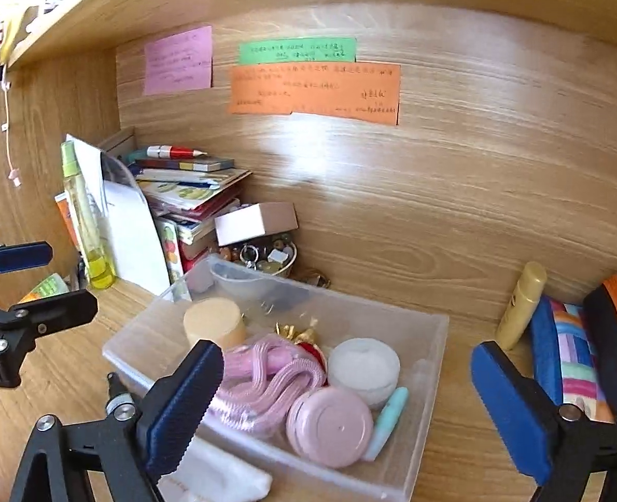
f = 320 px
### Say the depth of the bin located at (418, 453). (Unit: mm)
151

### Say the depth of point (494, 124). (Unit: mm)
251

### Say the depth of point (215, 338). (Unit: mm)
249

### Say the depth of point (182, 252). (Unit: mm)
361

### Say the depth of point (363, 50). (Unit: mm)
271

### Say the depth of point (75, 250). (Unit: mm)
438

